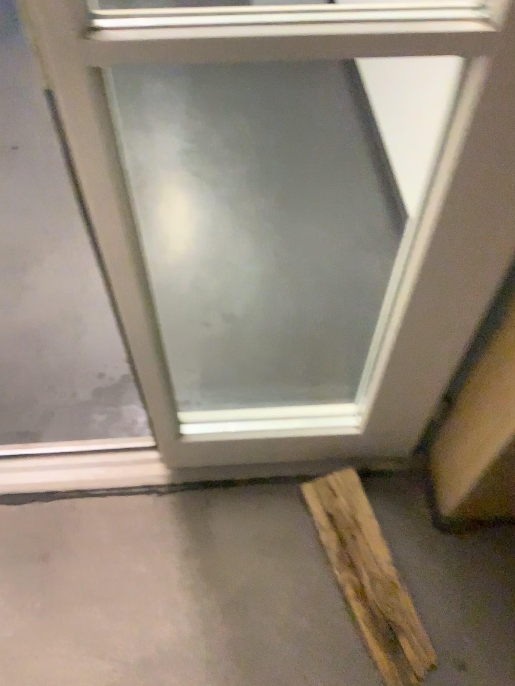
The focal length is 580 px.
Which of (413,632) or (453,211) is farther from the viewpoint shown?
(413,632)

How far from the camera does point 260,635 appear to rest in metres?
1.06

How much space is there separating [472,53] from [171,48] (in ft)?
0.97

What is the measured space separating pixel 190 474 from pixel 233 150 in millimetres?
1154

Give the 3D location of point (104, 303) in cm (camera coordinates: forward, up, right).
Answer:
(156, 9, -41)

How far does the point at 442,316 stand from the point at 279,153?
1.23 metres

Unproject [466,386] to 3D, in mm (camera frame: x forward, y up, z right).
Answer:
(978, -85, 357)

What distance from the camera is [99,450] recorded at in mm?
1274

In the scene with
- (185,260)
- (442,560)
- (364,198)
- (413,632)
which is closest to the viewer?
(413,632)

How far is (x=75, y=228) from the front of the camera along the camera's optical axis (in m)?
1.76

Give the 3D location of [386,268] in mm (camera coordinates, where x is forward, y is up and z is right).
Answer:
(1610, 190, 363)

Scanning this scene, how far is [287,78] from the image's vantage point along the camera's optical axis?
7.26ft

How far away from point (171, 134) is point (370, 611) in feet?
5.11

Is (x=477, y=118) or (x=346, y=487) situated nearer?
(x=477, y=118)

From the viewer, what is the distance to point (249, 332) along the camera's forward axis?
148cm

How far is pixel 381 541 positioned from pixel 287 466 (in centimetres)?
24

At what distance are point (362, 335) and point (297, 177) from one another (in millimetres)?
666

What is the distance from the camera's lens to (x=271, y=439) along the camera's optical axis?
1.14 metres

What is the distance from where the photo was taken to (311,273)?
1602 mm

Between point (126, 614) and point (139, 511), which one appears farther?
point (139, 511)

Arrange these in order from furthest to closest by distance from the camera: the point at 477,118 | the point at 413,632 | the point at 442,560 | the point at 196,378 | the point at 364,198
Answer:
the point at 364,198
the point at 196,378
the point at 442,560
the point at 413,632
the point at 477,118

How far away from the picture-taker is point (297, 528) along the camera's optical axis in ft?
3.86

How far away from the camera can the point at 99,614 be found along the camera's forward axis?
3.55 ft
